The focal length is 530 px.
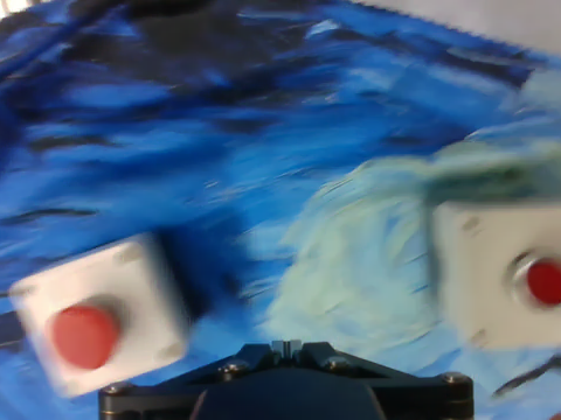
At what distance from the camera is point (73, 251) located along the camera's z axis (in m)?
0.35

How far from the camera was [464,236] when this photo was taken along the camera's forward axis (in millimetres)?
264

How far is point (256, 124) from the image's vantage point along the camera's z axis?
0.34m

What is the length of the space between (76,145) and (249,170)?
0.366ft

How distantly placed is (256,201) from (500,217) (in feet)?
0.50

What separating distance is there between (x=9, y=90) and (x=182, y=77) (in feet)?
0.36

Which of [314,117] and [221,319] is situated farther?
[221,319]

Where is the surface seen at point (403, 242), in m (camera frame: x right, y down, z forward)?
(0.082, 0.021, 0.347)

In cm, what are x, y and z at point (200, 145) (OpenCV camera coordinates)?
(-5.2, -4.2, 34.1)

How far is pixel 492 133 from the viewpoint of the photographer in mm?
335

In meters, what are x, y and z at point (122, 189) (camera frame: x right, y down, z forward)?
(-0.103, -0.013, 0.347)

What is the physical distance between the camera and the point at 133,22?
0.33 meters

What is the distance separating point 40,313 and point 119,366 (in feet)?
0.17

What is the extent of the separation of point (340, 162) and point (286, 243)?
0.06m

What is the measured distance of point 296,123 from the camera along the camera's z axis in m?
0.34

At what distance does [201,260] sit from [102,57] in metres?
0.14

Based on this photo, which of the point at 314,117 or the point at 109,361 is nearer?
the point at 109,361

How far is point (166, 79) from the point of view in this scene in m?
0.34

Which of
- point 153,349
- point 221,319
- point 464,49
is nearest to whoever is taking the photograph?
point 153,349

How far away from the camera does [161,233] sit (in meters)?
0.35

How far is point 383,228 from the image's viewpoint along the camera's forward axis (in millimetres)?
346

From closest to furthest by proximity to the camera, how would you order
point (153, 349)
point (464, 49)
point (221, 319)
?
point (153, 349), point (464, 49), point (221, 319)
